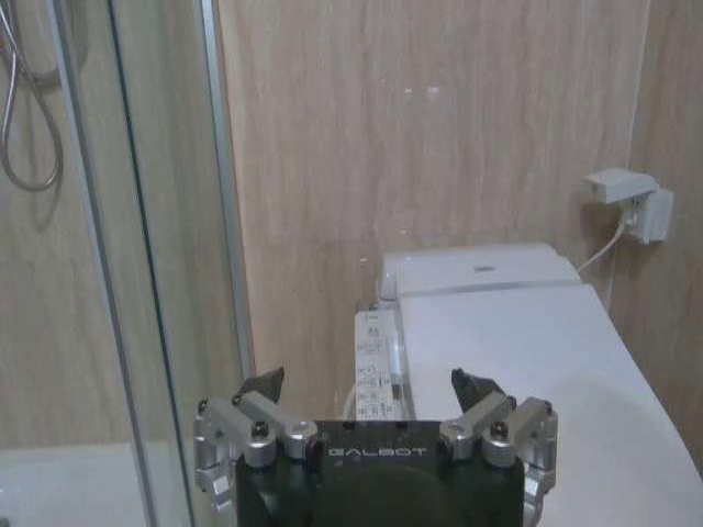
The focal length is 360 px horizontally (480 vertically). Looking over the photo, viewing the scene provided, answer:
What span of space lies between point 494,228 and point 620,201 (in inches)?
12.15

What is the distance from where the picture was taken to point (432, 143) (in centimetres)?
94.1

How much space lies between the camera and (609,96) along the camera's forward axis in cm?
92.0

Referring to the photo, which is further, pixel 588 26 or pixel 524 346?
pixel 588 26

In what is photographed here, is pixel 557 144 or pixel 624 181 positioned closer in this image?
pixel 624 181

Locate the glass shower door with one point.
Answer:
(154, 251)

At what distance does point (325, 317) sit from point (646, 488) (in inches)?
29.47

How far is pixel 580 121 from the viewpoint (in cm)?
93.0

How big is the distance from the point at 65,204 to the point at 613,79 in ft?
4.854

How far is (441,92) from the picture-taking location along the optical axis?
36.22 inches

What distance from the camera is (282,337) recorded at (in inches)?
41.41

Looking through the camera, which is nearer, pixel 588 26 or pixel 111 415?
pixel 588 26

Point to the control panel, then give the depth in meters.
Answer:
(378, 374), 0.647 meters

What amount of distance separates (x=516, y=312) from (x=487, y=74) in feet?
1.658

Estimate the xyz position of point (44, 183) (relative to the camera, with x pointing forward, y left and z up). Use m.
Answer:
(0.954, 0.823, 0.165)

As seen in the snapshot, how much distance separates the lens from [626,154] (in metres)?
0.946

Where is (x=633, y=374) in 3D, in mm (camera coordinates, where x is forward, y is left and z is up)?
(560, -447, -130)

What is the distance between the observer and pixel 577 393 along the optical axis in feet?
1.809

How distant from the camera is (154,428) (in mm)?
742
